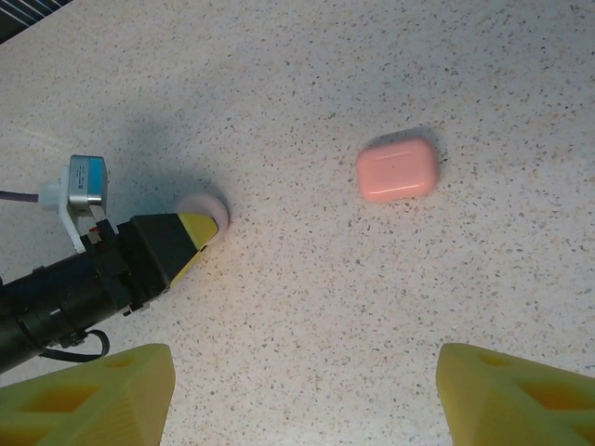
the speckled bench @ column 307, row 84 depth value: 0.332 m
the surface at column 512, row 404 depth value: 0.062 m
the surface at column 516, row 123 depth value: 0.258 m
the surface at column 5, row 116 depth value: 0.531 m
